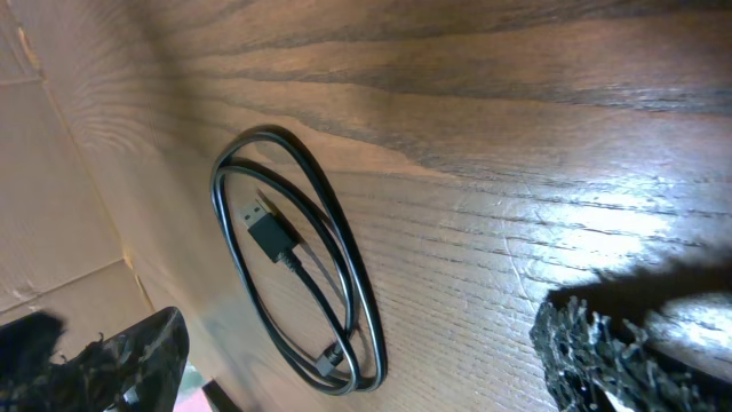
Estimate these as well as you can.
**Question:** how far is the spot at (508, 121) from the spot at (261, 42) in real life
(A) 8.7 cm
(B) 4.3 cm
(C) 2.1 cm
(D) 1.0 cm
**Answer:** (A)

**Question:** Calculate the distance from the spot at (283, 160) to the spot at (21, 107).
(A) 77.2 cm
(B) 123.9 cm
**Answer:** (A)

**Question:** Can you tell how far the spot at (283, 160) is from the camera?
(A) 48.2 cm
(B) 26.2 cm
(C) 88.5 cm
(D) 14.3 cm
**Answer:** (D)

